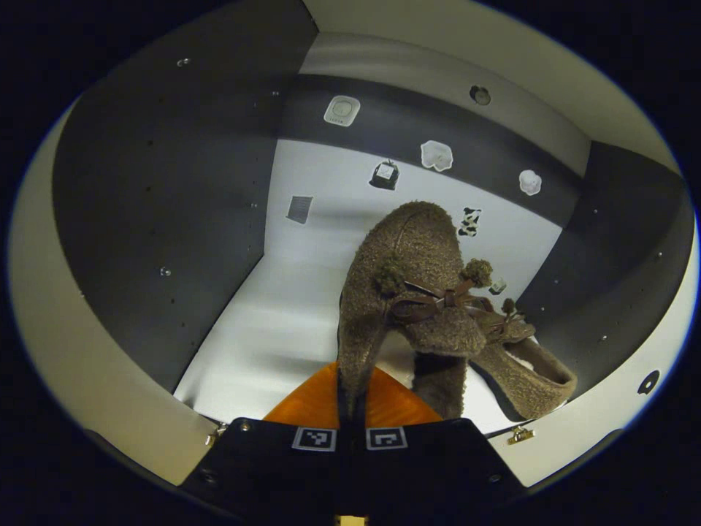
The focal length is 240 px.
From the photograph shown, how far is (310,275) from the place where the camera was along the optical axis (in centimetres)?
34.7

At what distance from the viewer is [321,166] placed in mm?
281

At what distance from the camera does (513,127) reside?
212 millimetres

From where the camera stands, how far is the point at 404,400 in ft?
0.30

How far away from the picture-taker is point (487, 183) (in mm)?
271

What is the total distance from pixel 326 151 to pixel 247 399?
0.33 metres

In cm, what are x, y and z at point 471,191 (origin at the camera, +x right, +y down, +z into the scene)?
(16.9, -11.4, 28.3)

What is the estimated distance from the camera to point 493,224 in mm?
307

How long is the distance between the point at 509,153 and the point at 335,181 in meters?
0.26

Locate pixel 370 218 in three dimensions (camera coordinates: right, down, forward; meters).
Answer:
(0.028, -0.072, 0.323)

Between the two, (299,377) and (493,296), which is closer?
(299,377)

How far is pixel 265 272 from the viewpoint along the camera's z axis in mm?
327

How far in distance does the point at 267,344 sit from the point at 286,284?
111mm

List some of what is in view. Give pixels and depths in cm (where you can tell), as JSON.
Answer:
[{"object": "back wall", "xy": [338, 183], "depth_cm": 29.4}, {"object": "held shoe", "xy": [407, 248]}, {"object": "bottom shelf", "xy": [264, 322], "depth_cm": 25.3}]

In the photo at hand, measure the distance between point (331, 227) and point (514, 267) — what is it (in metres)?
0.33

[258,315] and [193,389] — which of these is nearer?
[193,389]

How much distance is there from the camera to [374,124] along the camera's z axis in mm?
243

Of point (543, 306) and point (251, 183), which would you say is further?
point (543, 306)
